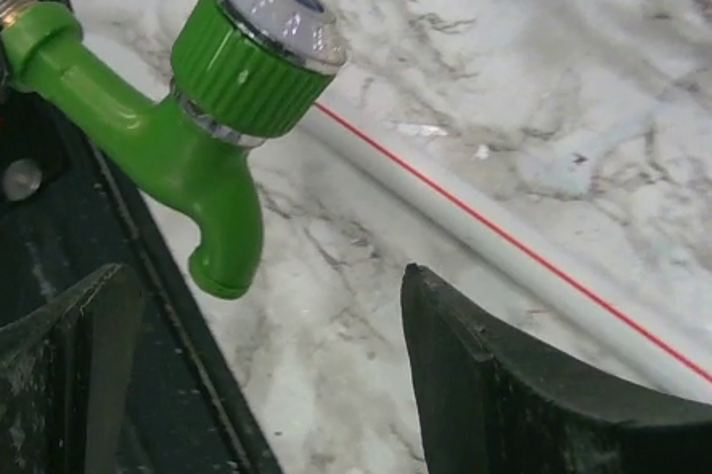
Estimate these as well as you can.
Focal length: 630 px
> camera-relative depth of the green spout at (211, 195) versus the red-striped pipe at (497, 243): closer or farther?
Closer.
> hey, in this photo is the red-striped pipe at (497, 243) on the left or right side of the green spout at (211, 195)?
Right.
